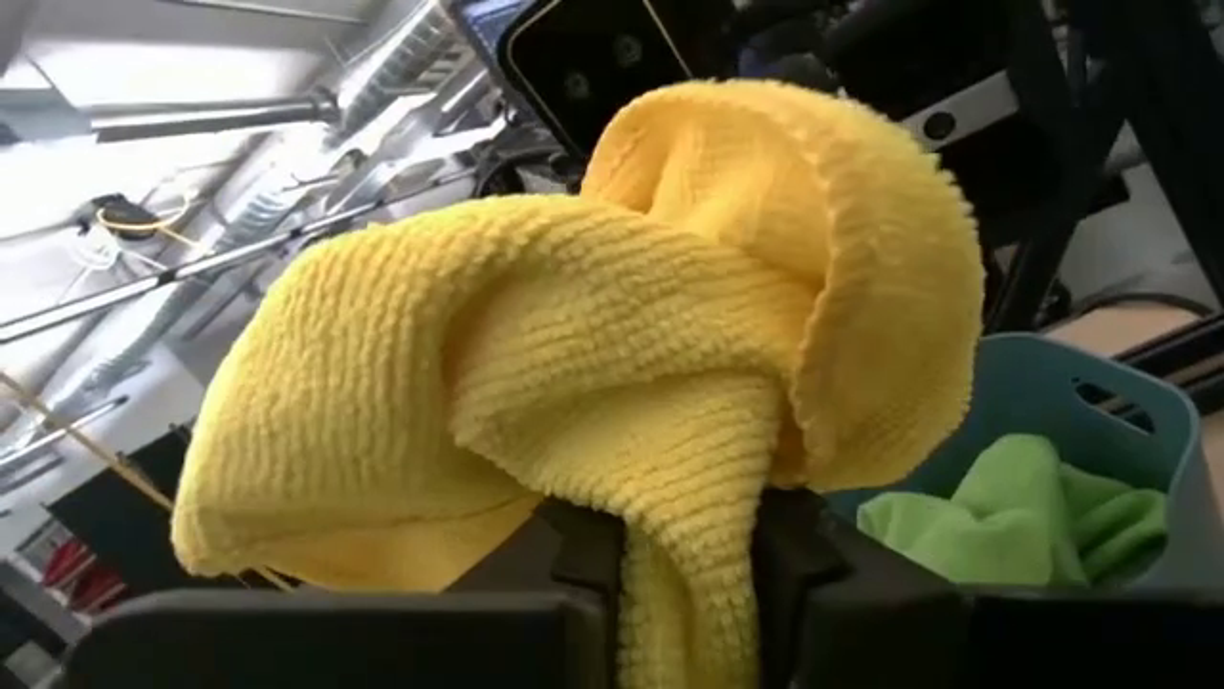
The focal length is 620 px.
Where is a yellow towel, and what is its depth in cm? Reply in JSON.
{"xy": [674, 333], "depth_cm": 8.0}
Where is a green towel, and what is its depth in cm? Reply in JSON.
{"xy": [1043, 525], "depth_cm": 28.1}
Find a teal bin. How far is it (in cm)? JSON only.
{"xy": [1035, 376], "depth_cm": 37.9}
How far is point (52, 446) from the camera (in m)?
3.958
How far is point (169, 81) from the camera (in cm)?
349.0
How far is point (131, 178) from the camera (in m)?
3.820
